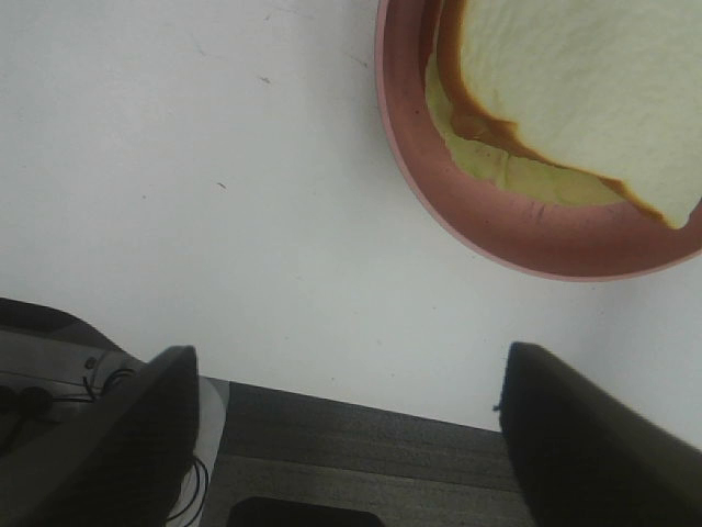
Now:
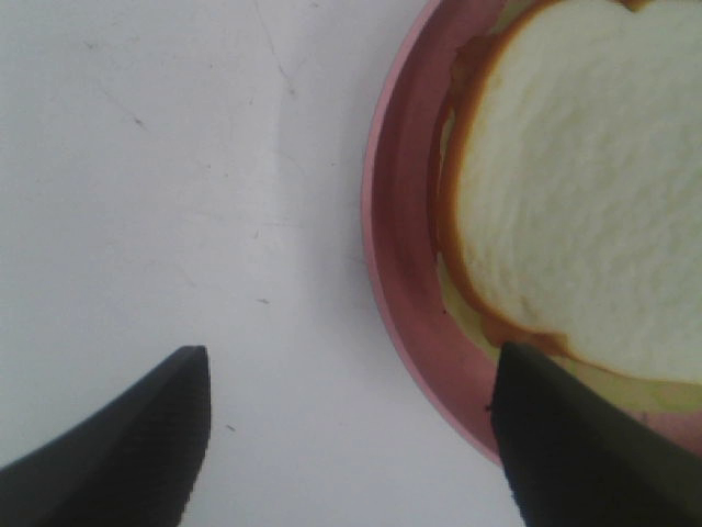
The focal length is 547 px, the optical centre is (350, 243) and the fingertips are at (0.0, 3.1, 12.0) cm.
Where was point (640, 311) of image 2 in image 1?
[572, 113]
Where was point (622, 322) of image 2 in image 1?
[558, 119]
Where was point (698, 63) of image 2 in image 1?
out of view
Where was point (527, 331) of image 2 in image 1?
[491, 117]
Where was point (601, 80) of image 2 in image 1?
out of view
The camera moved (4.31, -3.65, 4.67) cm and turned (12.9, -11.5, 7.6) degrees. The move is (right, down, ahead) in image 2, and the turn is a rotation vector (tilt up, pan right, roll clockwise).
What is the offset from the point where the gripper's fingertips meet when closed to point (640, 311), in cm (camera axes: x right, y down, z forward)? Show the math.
Same point in image 1: (572, 113)
Lens distortion: small
Corrected for the turn = (572, 113) rotated by (-12.9, 11.5, -7.6) degrees = (689, 194)
Parallax in y = 194 - 311 = -117 px
Pixels from centre = 194 - 243 = -49 px
Depth = (focal length * move down - pixels from centre * move ahead) / parallax = (547 * (-3.65) - (-49) * 4.67) / (-117) = (-1996.55 - (-228.83)) / (-117) = -1767.72 / (-117) = 15.1 cm
Right of the camera = (x - centre x) * depth / focal length = (640 - 350) * 15.1 / 547 = 8.0 cm
Down from the camera = (y - centre y) * depth / focal length = (311 - 243) * 15.1 / 547 = 1.9 cm
Offset = (right, down, depth) - fingertips = (8.0, 1.9, 15.1) - (0.0, 3.1, 12.0) = (8.0, -1.2, 3.1) cm
If I closed now, would that point be between the fingertips? no
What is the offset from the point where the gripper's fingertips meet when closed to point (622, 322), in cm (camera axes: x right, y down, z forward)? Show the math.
Same point in image 1: (558, 119)
Lens distortion: small
Corrected for the turn = (558, 119) rotated by (-12.9, 11.5, -7.6) degrees = (674, 203)
Parallax in y = 203 - 322 = -119 px
Pixels from centre = 203 - 243 = -40 px
Depth = (focal length * move down - pixels from centre * move ahead) / parallax = (547 * (-3.65) - (-40) * 4.67) / (-119) = (-1996.55 - (-186.8)) / (-119) = -1809.75 / (-119) = 15.2 cm
Right of the camera = (x - centre x) * depth / focal length = (622 - 350) * 15.2 / 547 = 7.6 cm
Down from the camera = (y - centre y) * depth / focal length = (322 - 243) * 15.2 / 547 = 2.2 cm
Offset = (right, down, depth) - fingertips = (7.6, 2.2, 15.2) - (0.0, 3.1, 12.0) = (7.6, -0.9, 3.2) cm
If I closed now, would that point be between the fingertips? no
